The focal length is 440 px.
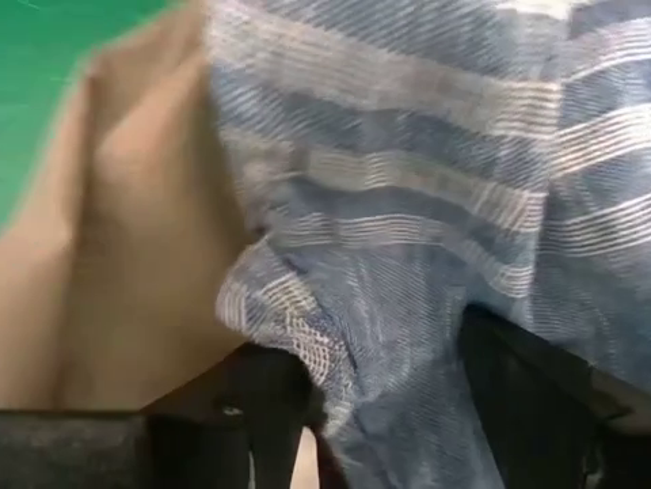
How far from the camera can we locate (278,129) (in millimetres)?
80

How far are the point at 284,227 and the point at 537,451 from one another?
0.189 ft

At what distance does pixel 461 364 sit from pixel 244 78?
77 millimetres

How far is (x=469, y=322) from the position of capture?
0.095 meters

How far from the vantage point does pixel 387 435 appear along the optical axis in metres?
0.094

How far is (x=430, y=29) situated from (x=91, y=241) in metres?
0.082

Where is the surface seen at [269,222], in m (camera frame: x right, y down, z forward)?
(-0.011, -0.004, 0.085)

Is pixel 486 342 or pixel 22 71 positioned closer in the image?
pixel 486 342

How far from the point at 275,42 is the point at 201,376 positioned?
56 millimetres

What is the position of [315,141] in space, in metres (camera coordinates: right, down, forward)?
(-0.002, -0.019, 0.081)

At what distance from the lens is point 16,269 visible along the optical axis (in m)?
0.095

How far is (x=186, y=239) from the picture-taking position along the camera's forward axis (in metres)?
0.099

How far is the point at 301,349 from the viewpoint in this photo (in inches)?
3.30

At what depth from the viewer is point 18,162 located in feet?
0.354

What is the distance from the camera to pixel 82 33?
0.112m

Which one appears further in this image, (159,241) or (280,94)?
(159,241)

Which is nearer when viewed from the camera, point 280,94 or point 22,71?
point 280,94

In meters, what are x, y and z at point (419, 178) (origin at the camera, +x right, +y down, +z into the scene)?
(0.018, -0.012, 0.081)

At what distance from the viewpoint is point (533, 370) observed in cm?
7.0
